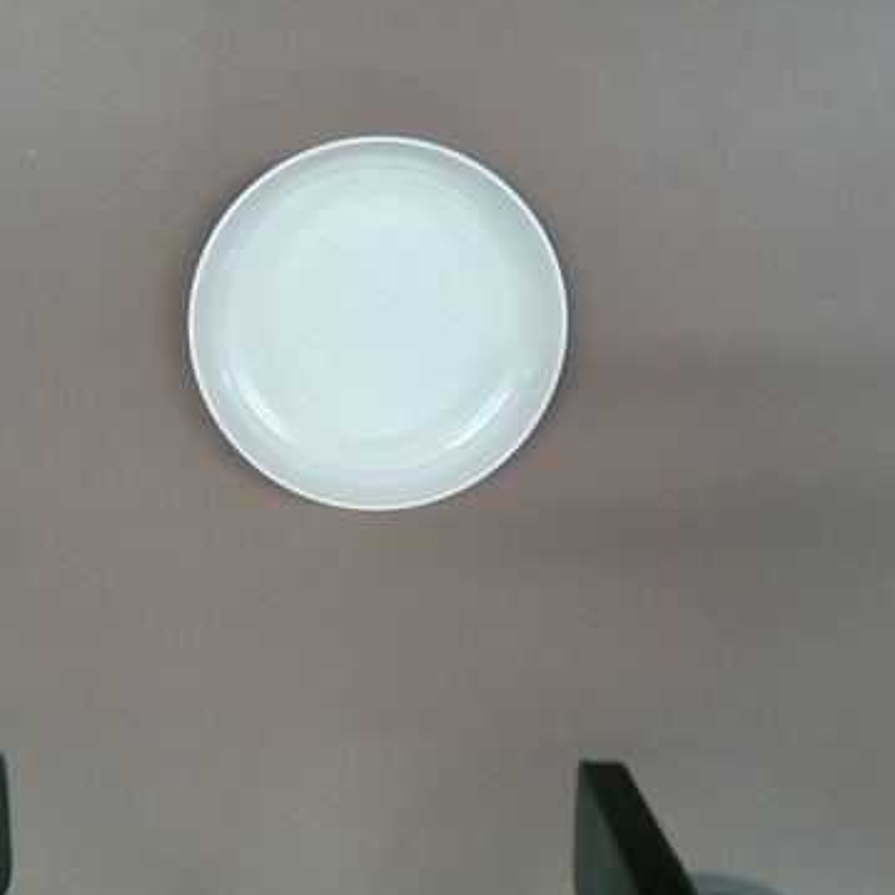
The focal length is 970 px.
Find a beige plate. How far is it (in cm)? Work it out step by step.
Location: (377, 320)
Opposite edges: (188, 324), (569, 324)
Apparent size = 569 − 188 = 381 px
Real size ≈ 19.9 cm
Depth = focal length × real size / apparent size = 970 × 19.9 / 381 = 50.7 cm
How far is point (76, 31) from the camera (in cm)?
48.0
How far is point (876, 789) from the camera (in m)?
0.621
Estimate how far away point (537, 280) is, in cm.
50.4
